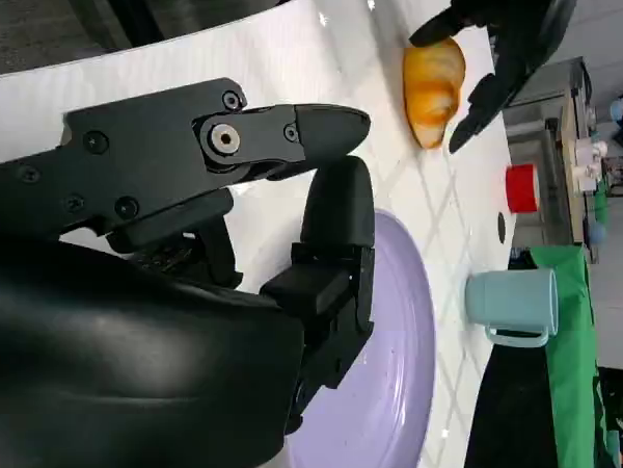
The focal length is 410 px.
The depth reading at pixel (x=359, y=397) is 287 mm.
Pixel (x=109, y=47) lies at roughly 806 mm from the camera.
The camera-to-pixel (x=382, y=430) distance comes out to 307 mm.
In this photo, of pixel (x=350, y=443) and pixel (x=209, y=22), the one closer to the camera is pixel (x=350, y=443).
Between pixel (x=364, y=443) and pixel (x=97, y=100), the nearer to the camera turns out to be pixel (x=97, y=100).
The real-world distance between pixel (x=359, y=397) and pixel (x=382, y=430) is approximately 42 mm.
